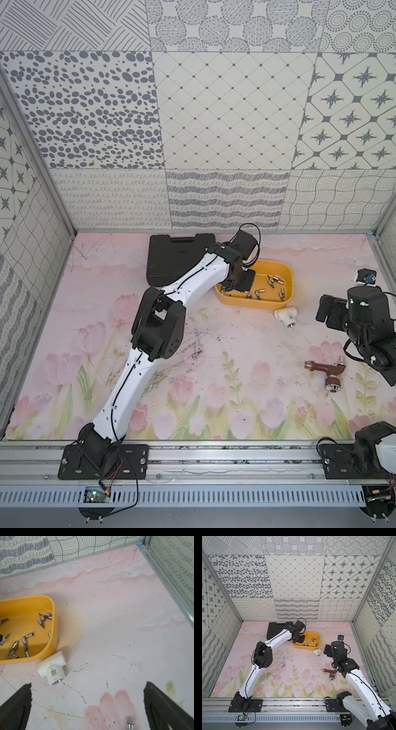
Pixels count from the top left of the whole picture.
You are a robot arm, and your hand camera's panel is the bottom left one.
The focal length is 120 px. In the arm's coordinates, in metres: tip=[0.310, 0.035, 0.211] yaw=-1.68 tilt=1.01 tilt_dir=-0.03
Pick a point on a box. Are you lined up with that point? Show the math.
Box: at (29, 599)
Where the gripper would land if lowered vertically: (97, 695)
Offset right in the image ~ -0.178 m
Offset up in the image ~ 0.214 m
Image right, in the arm's axes = (cos(yaw), sin(yaw)) = (cos(-1.68), sin(-1.68)) = (-0.109, -0.994)
Image up, in the arm's axes = (-sin(yaw), cos(yaw)) = (0.994, -0.109)
Move = offset right * image right + offset up * image up = -0.178 * (-0.109, -0.994) + 0.214 * (0.994, -0.109) = (0.232, 0.154) m
New position = tip + move = (0.310, 0.035) + (0.232, 0.154) = (0.542, 0.189) m
Distance to move = sqrt(0.232**2 + 0.154**2) = 0.278 m
Lined up (within 0.02 m)? 0.278 >= 0.02, so no
